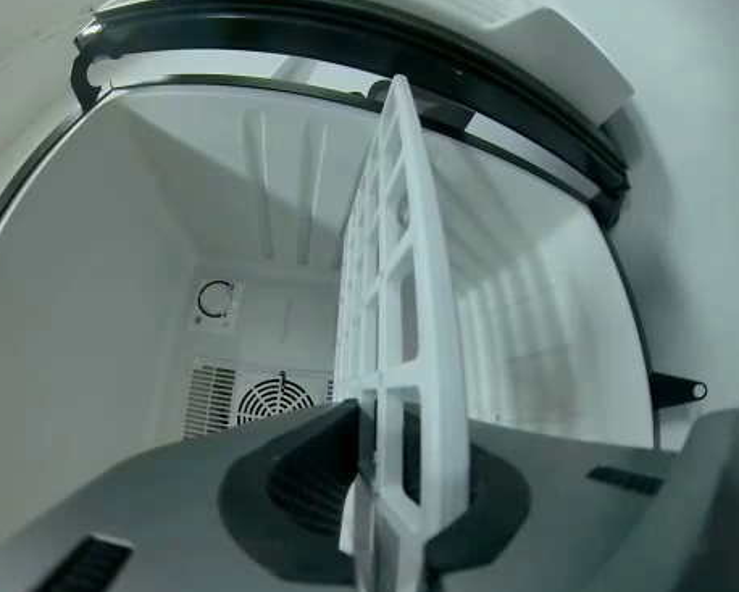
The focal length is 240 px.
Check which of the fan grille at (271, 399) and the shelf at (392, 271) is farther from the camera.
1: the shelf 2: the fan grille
2
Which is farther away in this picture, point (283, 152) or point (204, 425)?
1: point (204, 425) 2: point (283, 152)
1
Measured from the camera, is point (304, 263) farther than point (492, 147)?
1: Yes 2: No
1
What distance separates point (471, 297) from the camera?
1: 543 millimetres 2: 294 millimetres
2
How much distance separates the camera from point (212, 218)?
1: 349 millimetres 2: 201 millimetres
2
